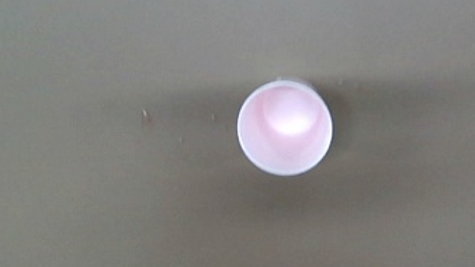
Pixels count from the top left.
Width across the cup, please. Give it in inches. Answer in JSON.
=> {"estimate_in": 3.4}
Tell me how far into the scene the cup sits, measured from the camera. Give it in inches. Answer in JSON.
=> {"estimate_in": 20.2}
